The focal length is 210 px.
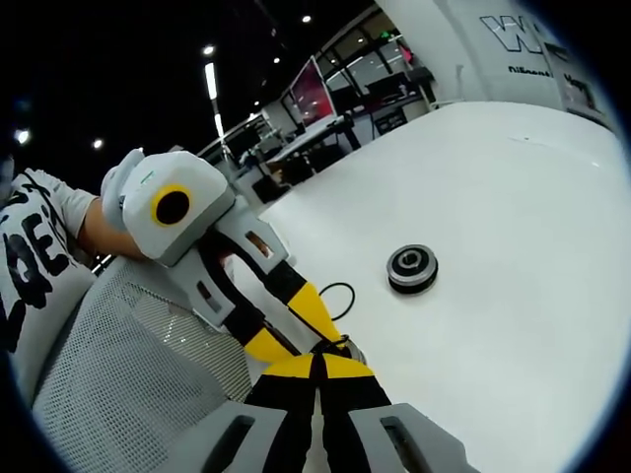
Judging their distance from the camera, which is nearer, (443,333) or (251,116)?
(443,333)

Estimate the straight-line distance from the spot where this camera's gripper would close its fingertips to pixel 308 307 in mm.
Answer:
29

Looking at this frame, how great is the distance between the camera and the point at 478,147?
0.260 m

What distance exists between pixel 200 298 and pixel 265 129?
5210mm

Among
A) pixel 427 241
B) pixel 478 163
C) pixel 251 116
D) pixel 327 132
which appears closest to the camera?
pixel 427 241

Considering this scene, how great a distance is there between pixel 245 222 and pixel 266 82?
4830 millimetres

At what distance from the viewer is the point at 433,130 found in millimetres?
433

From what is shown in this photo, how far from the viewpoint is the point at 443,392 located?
0.086 metres

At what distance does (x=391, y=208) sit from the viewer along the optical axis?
0.255 m

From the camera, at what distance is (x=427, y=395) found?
0.090 m

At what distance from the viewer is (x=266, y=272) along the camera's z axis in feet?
0.433

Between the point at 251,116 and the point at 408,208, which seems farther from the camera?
the point at 251,116

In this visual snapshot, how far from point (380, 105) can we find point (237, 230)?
2.286m

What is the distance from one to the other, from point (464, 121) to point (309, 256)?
0.582 metres

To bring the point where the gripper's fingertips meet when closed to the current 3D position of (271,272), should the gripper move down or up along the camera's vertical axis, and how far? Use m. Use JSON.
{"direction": "up", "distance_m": 0.048}

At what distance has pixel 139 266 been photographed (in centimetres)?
20.1

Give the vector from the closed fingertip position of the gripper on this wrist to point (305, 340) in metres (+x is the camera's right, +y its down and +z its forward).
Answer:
(-0.015, 0.016, 0.046)

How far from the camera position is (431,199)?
0.227 metres

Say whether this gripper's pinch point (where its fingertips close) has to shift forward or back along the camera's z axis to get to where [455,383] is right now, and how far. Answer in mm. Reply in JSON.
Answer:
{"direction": "back", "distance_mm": 40}

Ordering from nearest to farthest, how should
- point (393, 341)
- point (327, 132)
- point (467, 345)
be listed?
point (467, 345) → point (393, 341) → point (327, 132)

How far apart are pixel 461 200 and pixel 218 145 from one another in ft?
17.549

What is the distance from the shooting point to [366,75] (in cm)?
265.5

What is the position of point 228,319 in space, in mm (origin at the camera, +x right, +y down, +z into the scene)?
(-58, 44, 122)

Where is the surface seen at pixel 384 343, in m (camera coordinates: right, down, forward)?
(0.047, 0.066, 0.134)

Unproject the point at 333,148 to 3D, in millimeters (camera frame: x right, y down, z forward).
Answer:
(180, -1164, 2143)

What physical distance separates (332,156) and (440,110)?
1.698 m

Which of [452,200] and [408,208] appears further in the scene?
[408,208]
